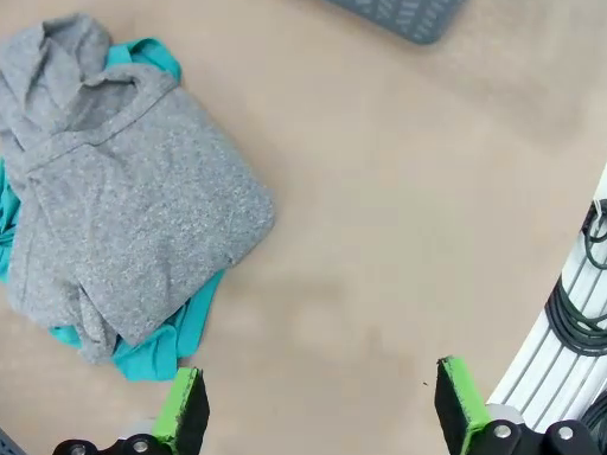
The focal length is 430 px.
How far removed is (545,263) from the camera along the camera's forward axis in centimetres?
28.1

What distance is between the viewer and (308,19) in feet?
0.975

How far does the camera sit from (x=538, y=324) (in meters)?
0.417

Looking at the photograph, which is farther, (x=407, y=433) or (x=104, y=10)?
(x=104, y=10)

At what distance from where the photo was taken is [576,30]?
29.5 centimetres

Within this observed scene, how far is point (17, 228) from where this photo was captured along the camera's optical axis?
238 millimetres

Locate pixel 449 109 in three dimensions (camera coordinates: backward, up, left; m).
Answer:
(-0.290, 0.084, -0.106)

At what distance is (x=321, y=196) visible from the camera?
0.286m

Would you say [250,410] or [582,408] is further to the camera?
[582,408]

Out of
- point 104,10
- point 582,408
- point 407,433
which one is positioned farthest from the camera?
point 582,408

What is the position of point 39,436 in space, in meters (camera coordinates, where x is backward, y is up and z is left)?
(-0.274, -0.173, 0.213)

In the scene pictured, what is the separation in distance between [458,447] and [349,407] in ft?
0.602

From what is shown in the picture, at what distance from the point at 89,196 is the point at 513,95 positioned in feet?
1.000

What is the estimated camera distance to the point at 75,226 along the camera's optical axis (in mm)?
233

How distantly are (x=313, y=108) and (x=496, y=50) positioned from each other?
6.07 inches

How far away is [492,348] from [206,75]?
284 millimetres

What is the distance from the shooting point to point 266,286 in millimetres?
281

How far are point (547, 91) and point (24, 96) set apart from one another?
1.266 ft

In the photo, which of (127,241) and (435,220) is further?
(435,220)

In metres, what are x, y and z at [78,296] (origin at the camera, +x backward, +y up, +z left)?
(-0.235, -0.043, 0.136)

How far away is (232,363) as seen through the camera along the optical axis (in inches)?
10.93

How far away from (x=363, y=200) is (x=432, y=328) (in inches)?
3.90

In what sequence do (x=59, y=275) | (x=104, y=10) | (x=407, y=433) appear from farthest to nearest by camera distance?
(x=104, y=10) > (x=407, y=433) > (x=59, y=275)
